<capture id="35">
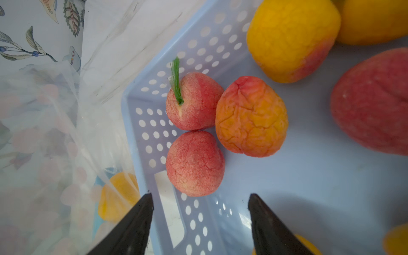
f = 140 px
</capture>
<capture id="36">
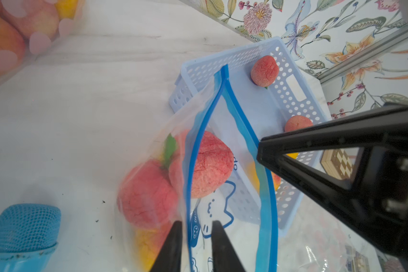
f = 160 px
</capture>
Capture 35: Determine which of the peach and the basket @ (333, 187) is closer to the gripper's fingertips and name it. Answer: The peach.
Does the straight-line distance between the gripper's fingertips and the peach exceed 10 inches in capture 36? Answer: Yes.
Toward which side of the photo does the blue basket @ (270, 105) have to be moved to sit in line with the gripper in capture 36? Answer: Left.
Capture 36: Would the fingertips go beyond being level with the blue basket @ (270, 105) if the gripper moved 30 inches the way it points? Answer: Yes.
